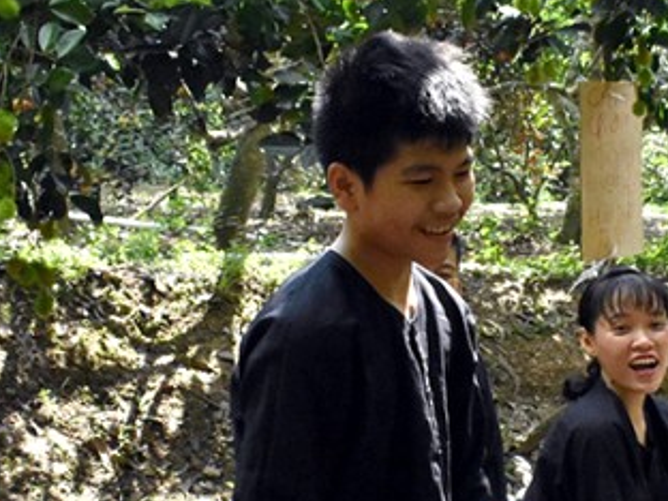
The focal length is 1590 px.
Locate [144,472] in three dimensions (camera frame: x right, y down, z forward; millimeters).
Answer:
(-872, 1028, 7469)

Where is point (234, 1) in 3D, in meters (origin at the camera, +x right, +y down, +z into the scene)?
(-0.27, -0.70, 4.58)

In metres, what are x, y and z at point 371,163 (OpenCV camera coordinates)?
(0.06, -0.15, 2.73)

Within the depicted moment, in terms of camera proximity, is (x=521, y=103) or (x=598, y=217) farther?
(x=521, y=103)

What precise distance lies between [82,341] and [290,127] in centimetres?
263

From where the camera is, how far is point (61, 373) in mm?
7491

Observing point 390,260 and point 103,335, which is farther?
point 103,335

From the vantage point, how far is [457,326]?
294 cm

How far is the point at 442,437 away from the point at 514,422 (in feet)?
18.4

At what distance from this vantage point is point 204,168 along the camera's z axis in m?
13.1

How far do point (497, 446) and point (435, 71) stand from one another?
85cm

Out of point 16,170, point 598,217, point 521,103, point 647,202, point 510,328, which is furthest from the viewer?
point 647,202

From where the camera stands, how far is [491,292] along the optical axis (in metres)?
8.91

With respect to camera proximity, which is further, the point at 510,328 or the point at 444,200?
the point at 510,328

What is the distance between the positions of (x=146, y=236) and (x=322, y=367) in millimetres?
5896

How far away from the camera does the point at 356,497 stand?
8.62ft

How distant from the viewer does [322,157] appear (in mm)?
2823

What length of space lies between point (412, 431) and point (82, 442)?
16.2ft

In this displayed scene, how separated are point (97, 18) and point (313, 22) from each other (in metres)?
0.64

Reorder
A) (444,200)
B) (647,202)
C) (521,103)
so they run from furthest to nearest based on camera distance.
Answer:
(647,202) → (521,103) → (444,200)

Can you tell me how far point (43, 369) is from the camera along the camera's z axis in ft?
24.5

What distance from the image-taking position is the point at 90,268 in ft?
25.6

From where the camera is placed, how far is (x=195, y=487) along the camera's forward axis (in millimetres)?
7525
